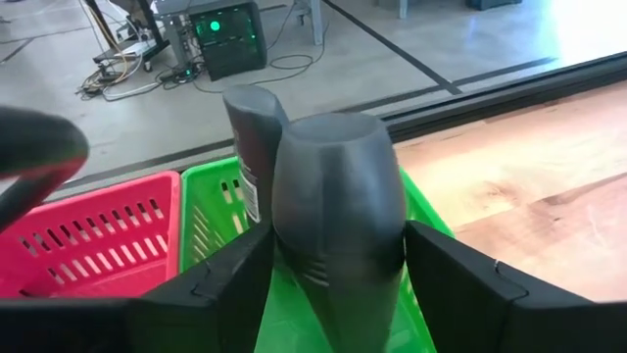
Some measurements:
Prompt: Is the red basket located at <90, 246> leftwards compared to the claw? Reply YES or NO.
Response: YES.

Prompt: In a straight line, how far is the small dark bottle located at <338, 196> from the fingertips? Roughly is fine.
Response: Approx. 28 millimeters.

Prompt: What is the remaining forward travel for the fingers to reach the red basket? Roughly is fine.
Response: Approx. 60 millimeters.

Prompt: In the camera on the hand, the red basket is how much up or down from the gripper center line? Roughly is fine.
Response: Down 43 millimeters.

